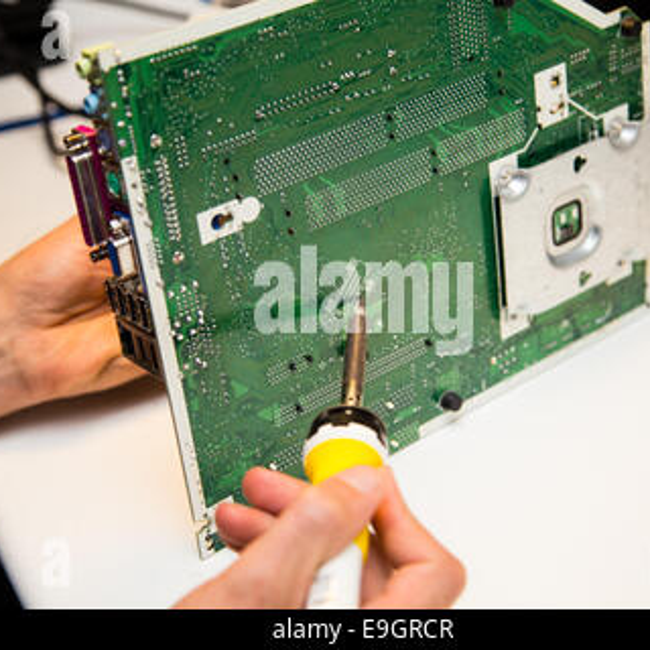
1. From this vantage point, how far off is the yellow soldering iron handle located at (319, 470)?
It's about 64.4 cm away.
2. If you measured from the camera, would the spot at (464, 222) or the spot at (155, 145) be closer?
the spot at (155, 145)
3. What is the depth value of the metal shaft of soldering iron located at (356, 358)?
Looks like 72.0 cm.
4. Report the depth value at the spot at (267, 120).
It's roughly 69.7 cm from the lens.
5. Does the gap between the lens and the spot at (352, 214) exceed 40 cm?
yep
